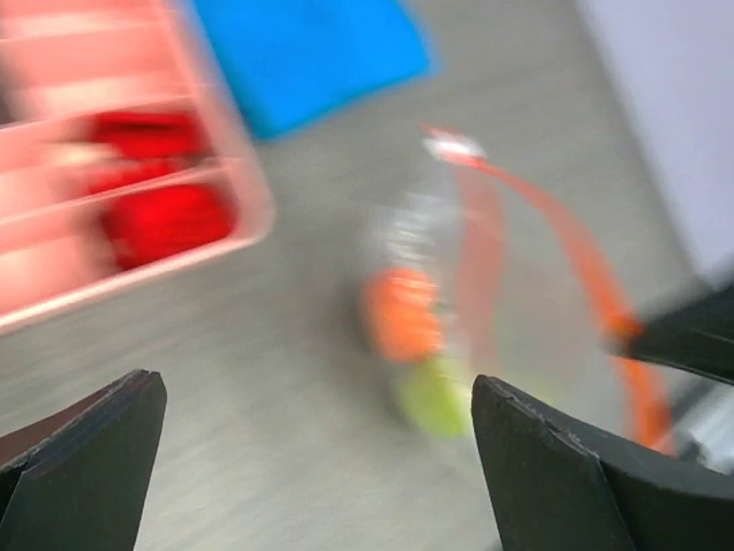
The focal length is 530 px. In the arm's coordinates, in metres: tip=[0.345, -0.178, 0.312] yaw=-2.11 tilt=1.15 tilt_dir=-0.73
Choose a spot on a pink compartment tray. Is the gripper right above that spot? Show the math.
Pink compartment tray: pixel (2, 247)
Where the gripper would land: (169, 419)
Error right in the picture ≈ -0.126 m
Error up in the picture ≈ 0.115 m
Picture right, in the arm's axes = (cos(yaw), sin(yaw)) = (cos(-2.11), sin(-2.11)) = (-0.513, -0.858)
Picture up, in the arm's axes = (-sin(yaw), cos(yaw)) = (0.858, -0.513)
Move = error right · picture right + error up · picture up = -0.126 · (-0.513, -0.858) + 0.115 · (0.858, -0.513) = (0.163, 0.049) m
New position = tip + move = (0.345, -0.178) + (0.163, 0.049) = (0.508, -0.129) m
Length of the move = √(0.163² + 0.049²) = 0.170 m
Lined up (within 0.02 m)? 0.170 ≥ 0.02, so no
